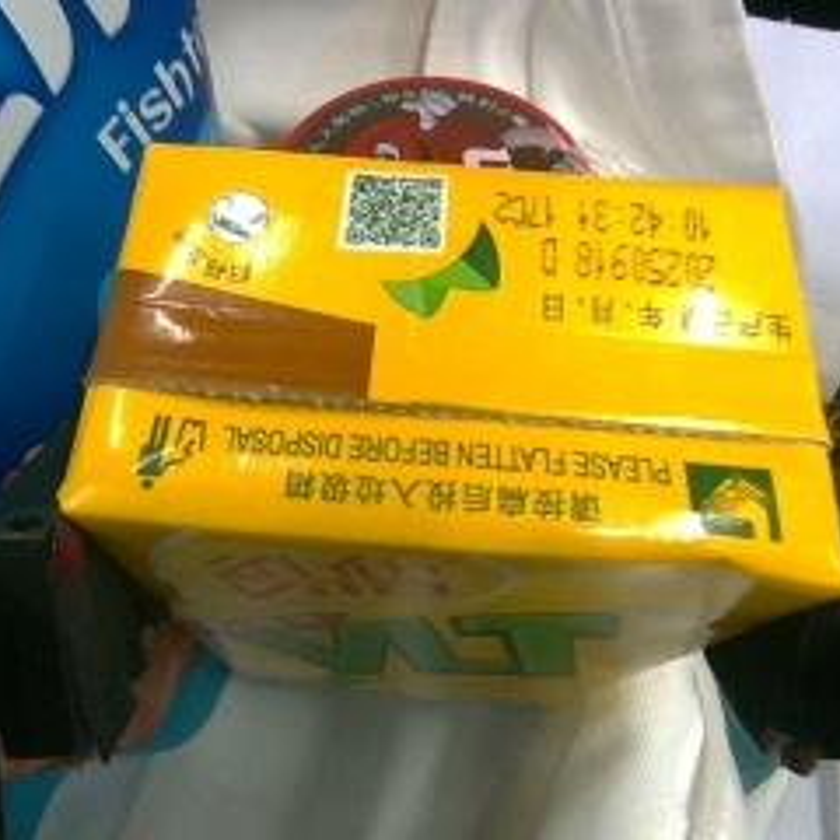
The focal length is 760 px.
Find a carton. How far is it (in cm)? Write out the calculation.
Position in the image: (453, 516)
Edges: (84, 404), (828, 457)
Size in pixels = sqrt((828 - 84)**2 + (457 - 404)**2) = 746 px
True size ~ 6.8 cm
Distance from the camera = focal length * true size / size in pixels = 760 * 6.8 / 746 = 6.9 cm
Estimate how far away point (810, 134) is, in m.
0.24
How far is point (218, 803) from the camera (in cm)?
16.6
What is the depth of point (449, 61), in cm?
18.9
